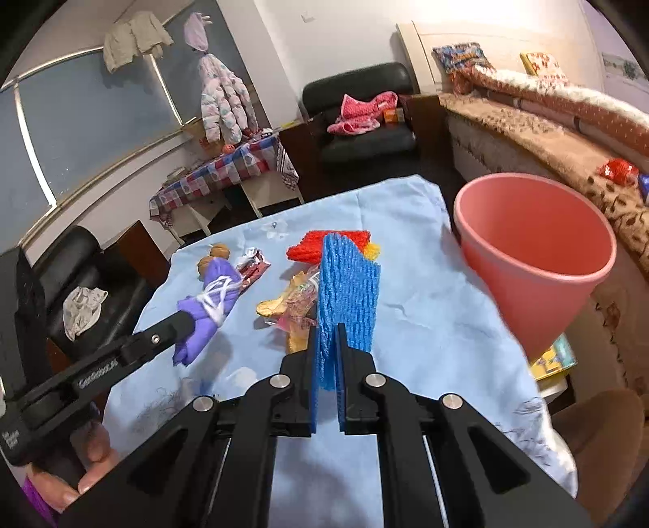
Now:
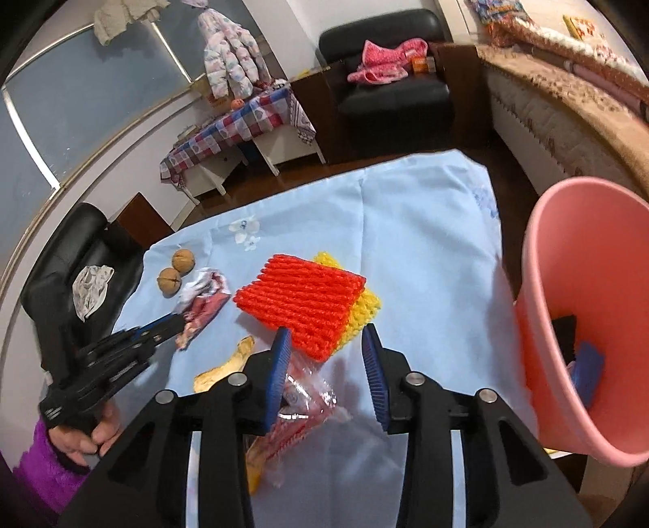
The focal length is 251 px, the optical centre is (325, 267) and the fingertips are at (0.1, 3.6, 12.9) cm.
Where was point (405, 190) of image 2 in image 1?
[386, 198]
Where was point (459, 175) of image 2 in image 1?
[419, 187]
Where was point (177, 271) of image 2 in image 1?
[217, 258]
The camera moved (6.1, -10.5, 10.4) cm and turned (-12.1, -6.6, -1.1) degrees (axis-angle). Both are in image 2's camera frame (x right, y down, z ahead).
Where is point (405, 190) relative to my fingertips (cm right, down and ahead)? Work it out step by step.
Same point in image 1: (386, 198)
Lens distortion: small
Without the rotation = (386, 198) rotated by (12.1, 6.6, 1.1) degrees = (427, 134)
Parallax in y = 134 − 190 = -56 px
Pixels from centre = 134 − 267 = -133 px
Depth = (focal length × move down − pixels from centre × move ahead) / parallax = (251 × (-10.5) − (-133) × 10.4) / (-56) = (-2635.5 − (-1383.2)) / (-56) = -1252.3 / (-56) = 22.4 cm
Right of the camera ≈ 7.6 cm
Down from the camera ≈ -7.4 cm
From the fingertips = (right, down, depth) − fingertips = (7.6, -7.4, 22.4) − (0.1, 3.6, 12.9) = (7.5, -11.0, 9.5) cm
Between the fingers? no
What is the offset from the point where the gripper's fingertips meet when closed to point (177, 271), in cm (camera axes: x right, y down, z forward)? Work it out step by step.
Same point in image 1: (217, 258)
Lens distortion: too large to triangulate
Estimated depth ≈ 29.3 cm
Right of the camera ≈ -19.8 cm
Down from the camera ≈ 0.5 cm
From the fingertips = (right, down, depth) − fingertips = (-19.8, 0.5, 29.3) − (0.1, 3.6, 12.9) = (-19.9, -3.1, 16.4) cm
Between the fingers? no
